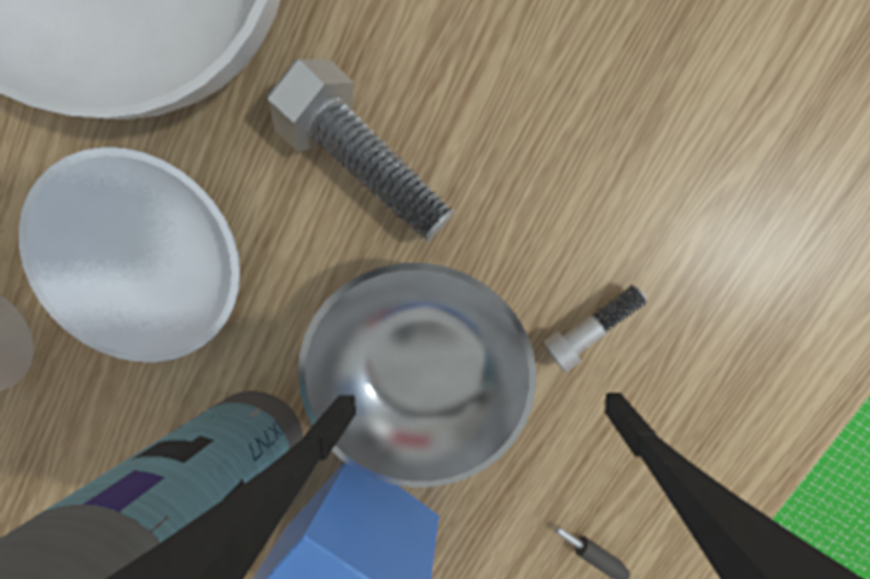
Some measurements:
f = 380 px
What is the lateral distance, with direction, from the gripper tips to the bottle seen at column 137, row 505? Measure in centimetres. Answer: It comes to 10.3 cm left.
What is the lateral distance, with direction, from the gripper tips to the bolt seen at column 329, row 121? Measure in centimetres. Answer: It comes to 5.8 cm left.
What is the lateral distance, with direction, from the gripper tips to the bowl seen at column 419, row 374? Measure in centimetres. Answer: It comes to 3.1 cm left.
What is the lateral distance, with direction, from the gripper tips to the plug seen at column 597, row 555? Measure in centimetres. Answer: It comes to 6.4 cm right.
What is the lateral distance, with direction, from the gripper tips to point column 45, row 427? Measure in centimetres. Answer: It comes to 22.3 cm left.
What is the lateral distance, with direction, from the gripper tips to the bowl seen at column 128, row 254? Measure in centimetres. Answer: It comes to 16.2 cm left.
